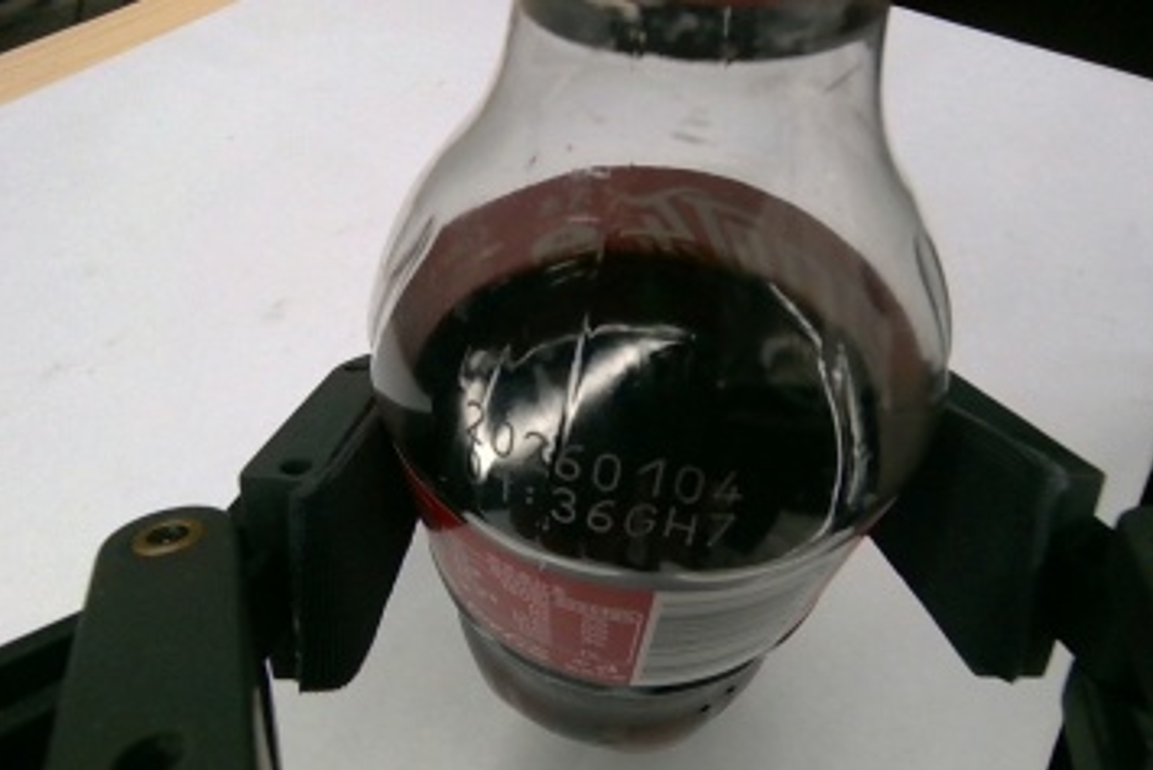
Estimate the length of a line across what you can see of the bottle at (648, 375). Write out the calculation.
True size ≈ 6.7 cm
Opposite edges: (375, 375), (946, 375)
Size in the image = 946 - 375 = 571 px
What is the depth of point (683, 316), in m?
0.066
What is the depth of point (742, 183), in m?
0.066
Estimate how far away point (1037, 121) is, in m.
0.355
